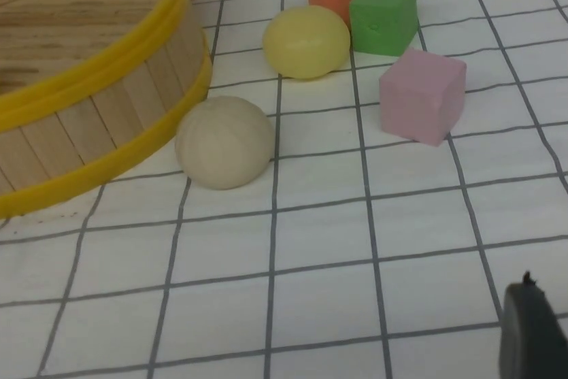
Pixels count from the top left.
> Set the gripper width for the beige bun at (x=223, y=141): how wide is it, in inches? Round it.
approx. 2 inches
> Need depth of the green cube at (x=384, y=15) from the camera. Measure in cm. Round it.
approx. 38 centimeters
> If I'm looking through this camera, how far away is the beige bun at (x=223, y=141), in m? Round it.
approx. 0.31 meters
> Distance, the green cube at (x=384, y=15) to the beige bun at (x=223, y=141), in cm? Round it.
approx. 14 centimeters
